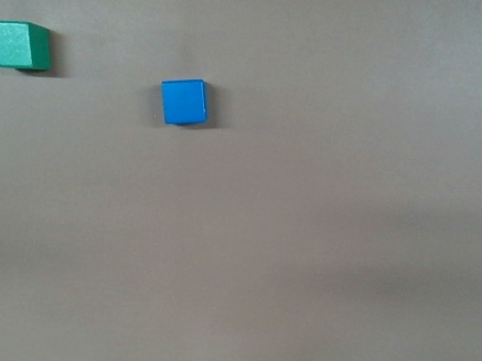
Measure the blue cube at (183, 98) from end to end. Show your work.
True span ≈ 5.0 cm
Endpoints: (183, 79), (185, 123)
Span in the image = √((185 − 183)² + (123 − 79)²) = 44 px
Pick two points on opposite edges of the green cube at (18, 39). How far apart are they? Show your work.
True span ≈ 5.1 cm
Endpoints: (17, 67), (20, 21)
Span in the image = √((20 − 17)² + (67 − 21)²) = 46 px
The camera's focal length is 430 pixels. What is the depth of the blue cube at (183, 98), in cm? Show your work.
Depth = focal length × true span ÷ span in the image = 430 × 5.0 ÷ 44 = 48.9 cm
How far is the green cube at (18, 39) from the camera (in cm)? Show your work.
Depth = focal length × true span ÷ span in the image = 430 × 5.1 ÷ 46 = 47.7 cm
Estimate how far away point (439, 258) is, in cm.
61.5
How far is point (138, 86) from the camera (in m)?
0.549
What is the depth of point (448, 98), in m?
0.547
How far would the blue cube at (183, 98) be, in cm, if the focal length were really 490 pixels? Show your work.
Depth = focal length × true span ÷ span in the image = 490 × 5.0 ÷ 44 = 55.7 cm
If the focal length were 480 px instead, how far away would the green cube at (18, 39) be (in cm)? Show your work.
Depth = focal length × true span ÷ span in the image = 480 × 5.1 ÷ 46 = 53.2 cm
